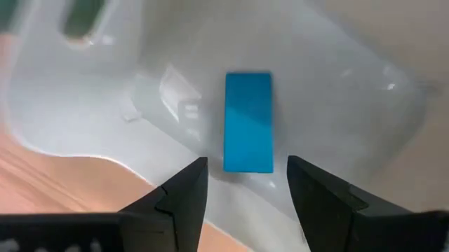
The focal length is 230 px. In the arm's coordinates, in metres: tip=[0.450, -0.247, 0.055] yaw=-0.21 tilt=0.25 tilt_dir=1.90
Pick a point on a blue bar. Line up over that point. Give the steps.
Blue bar: at (249, 121)
Spot straight below the gripper: (253, 151)
Error right in the image: about -0.003 m
Error up in the image: about 0.018 m
Image right, in the arm's axes = (cos(yaw), sin(yaw)) = (cos(-0.21), sin(-0.21)) = (0.978, -0.208)
Image up, in the arm's axes = (-sin(yaw), cos(yaw)) = (0.208, 0.978)
Move = error right * image right + error up * image up = -0.003 * (0.978, -0.208) + 0.018 * (0.208, 0.978) = (0.001, 0.018) m
Goal = tip + move = (0.450, -0.247) + (0.001, 0.018) = (0.451, -0.229) m
Distance to move = sqrt(0.001^2 + 0.018^2) = 0.018 m
Lined up already (within 0.02 m)? 0.018 < 0.02, so yes
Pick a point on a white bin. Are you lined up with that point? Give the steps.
White bin: at (351, 84)
Spot straight below the gripper: (253, 151)
Error right in the image: about 0.061 m
Error up in the image: about 0.041 m
Image right, in the arm's axes = (cos(yaw), sin(yaw)) = (cos(-0.21), sin(-0.21)) = (0.978, -0.208)
Image up, in the arm's axes = (-sin(yaw), cos(yaw)) = (0.208, 0.978)
Move = error right * image right + error up * image up = 0.061 * (0.978, -0.208) + 0.041 * (0.208, 0.978) = (0.068, 0.027) m
Goal = tip + move = (0.450, -0.247) + (0.068, 0.027) = (0.518, -0.220) m
Distance to move = sqrt(0.068^2 + 0.027^2) = 0.073 m
Lined up (within 0.02 m)? 0.073 >= 0.02, so no
